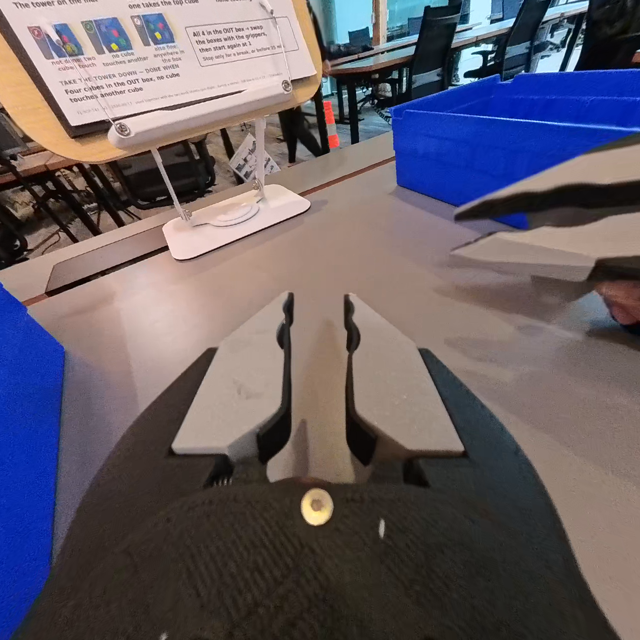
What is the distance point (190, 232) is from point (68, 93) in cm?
19.4

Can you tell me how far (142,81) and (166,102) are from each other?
25 millimetres

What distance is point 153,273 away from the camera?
1.190ft

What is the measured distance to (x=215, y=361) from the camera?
0.09 m

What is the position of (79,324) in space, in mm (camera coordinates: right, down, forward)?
(-276, 5, 308)

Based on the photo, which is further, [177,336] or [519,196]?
[177,336]

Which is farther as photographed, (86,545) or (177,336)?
(177,336)

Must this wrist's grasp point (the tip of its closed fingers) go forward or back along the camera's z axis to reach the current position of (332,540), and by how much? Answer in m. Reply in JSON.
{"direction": "back", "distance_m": 0.107}

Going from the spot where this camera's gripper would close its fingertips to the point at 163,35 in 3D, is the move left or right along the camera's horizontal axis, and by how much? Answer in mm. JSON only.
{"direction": "left", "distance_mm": 159}

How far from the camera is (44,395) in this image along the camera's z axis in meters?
0.21

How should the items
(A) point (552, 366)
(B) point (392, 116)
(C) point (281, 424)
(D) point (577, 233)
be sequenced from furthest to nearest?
(B) point (392, 116), (A) point (552, 366), (D) point (577, 233), (C) point (281, 424)

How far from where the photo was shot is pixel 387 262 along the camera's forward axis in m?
0.30

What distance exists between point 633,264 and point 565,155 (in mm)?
181

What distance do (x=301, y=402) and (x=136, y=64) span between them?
1.196ft

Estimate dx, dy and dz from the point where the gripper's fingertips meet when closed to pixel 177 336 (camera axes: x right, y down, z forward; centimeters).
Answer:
(-14.2, 3.1, 11.5)

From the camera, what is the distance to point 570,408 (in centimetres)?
16.4

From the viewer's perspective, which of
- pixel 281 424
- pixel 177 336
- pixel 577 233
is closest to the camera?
pixel 281 424

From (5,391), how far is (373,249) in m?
0.33

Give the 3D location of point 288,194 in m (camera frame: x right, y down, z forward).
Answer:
(-0.055, -0.220, 0.472)

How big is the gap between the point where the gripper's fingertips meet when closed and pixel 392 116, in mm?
359

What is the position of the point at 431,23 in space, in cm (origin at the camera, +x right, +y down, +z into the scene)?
(84.0, -223.9, 202.8)

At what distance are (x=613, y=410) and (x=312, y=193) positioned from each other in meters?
0.46

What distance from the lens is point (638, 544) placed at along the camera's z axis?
0.396ft

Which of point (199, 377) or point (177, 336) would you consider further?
point (177, 336)

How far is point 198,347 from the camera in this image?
25.2 centimetres

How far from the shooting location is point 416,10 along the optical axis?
4.85m

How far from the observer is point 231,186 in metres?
3.00
